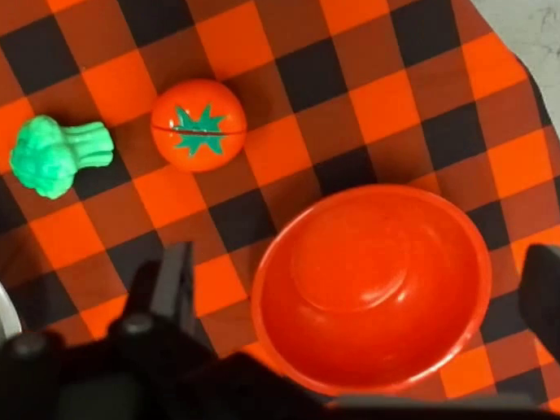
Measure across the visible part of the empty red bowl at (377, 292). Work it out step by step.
Real size ≈ 15.9 cm
Edges: (251, 289), (490, 289)
Size in the image = 490 - 251 = 239 px
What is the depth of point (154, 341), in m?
0.111
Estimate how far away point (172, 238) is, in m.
0.435
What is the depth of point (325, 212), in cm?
43.1
